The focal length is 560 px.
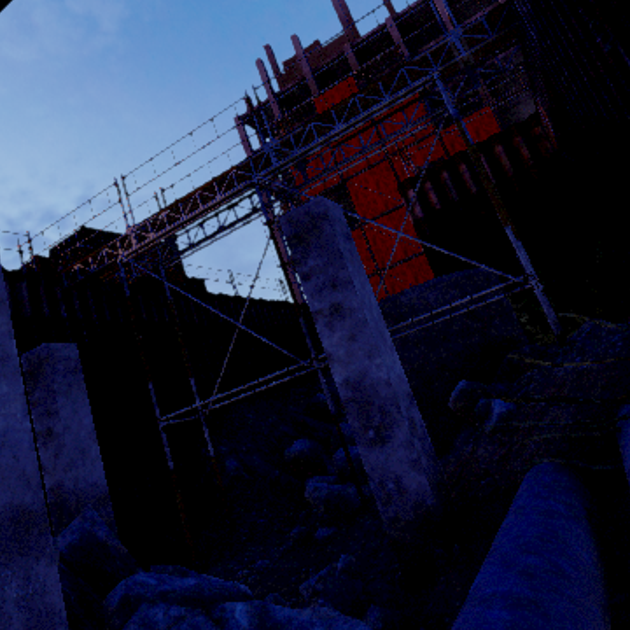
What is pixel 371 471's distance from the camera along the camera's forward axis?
20.2ft

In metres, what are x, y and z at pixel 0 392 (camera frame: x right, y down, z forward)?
(-1.21, 0.29, 2.07)

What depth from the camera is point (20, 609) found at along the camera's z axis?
1881 millimetres

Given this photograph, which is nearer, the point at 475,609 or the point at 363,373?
the point at 475,609

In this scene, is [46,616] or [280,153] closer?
[46,616]

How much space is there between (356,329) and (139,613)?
11.1 feet

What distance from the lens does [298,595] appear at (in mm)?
7713

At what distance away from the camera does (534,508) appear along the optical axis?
4.16 m

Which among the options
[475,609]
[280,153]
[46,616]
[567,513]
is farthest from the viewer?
[280,153]

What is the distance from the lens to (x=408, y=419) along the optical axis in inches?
242

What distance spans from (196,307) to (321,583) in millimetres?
13980

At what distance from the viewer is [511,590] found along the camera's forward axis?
282cm

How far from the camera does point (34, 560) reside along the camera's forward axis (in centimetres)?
198

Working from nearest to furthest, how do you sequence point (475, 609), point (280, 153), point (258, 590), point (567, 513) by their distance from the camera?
1. point (475, 609)
2. point (567, 513)
3. point (258, 590)
4. point (280, 153)

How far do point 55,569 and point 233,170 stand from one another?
10.5 meters

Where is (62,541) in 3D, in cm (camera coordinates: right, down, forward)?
(-265, 234, 582)

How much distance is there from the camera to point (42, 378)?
27.6 feet

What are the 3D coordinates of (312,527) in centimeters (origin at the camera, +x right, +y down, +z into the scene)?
(-10, 392, 1084)

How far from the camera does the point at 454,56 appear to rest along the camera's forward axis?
10601 mm

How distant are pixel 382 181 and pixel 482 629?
42.8 metres

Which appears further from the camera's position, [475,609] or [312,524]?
[312,524]

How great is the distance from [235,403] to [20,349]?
25.1 ft

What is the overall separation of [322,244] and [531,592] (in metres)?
4.34
